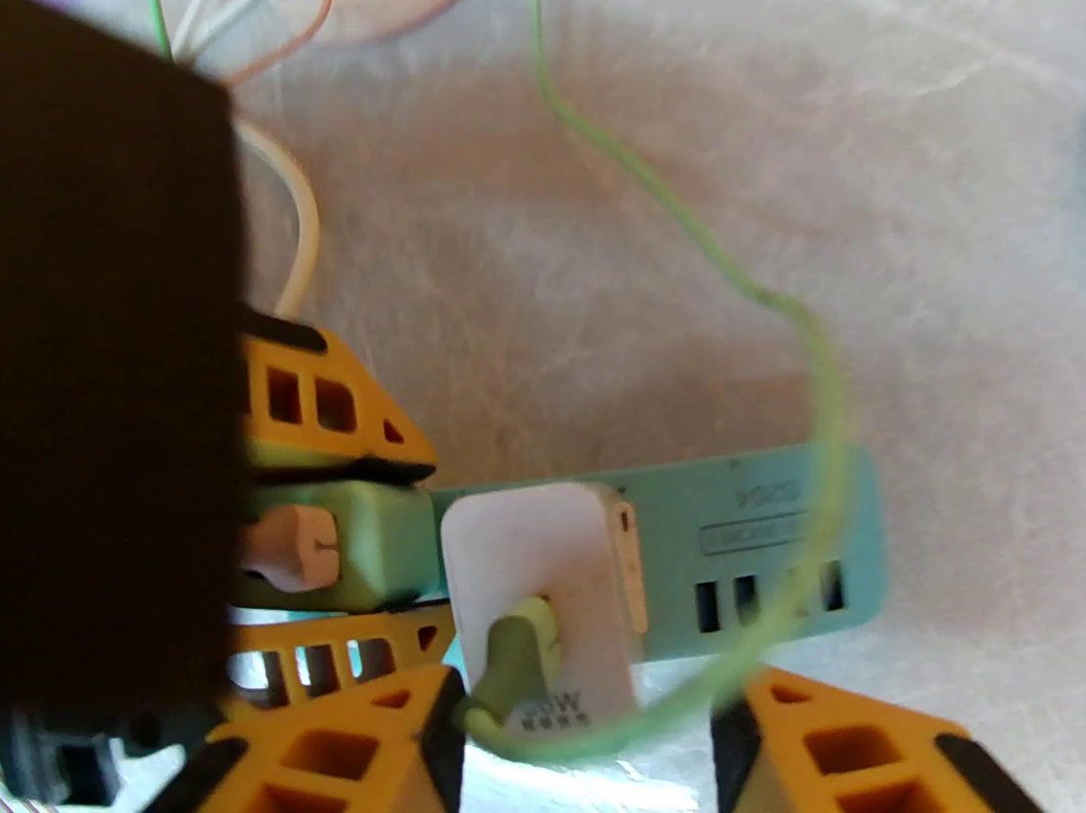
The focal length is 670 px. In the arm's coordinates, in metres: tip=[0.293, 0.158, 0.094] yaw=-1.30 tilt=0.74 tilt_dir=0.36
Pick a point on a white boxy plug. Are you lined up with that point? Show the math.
White boxy plug: at (537, 562)
Spot straight below the gripper: (593, 660)
Error right in the picture ≈ -0.010 m
Error up in the picture ≈ 0.017 m
Picture right, in the arm's axes = (cos(yaw), sin(yaw)) = (cos(-1.30), sin(-1.30)) = (0.267, -0.964)
Picture up, in the arm's axes = (-sin(yaw), cos(yaw)) = (0.964, 0.267)
Move = error right × picture right + error up × picture up = -0.010 × (0.267, -0.964) + 0.017 × (0.964, 0.267) = (0.014, 0.014) m
Goal = tip + move = (0.293, 0.158) + (0.014, 0.014) = (0.307, 0.172) m
Length of the move = √(0.014² + 0.014²) = 0.01980 m
Lined up (within 0.02 m)? 0.01980 < 0.02, so yes
